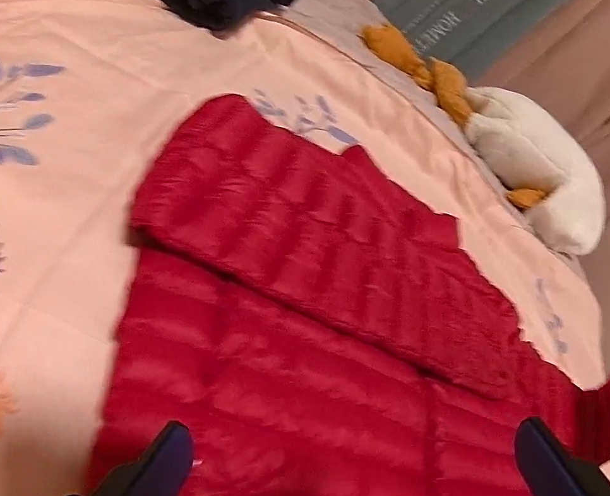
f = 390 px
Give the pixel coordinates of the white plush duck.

(538, 166)

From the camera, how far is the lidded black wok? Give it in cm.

can't see any lidded black wok

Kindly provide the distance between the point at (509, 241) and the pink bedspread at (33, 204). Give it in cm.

approximately 77.1 cm

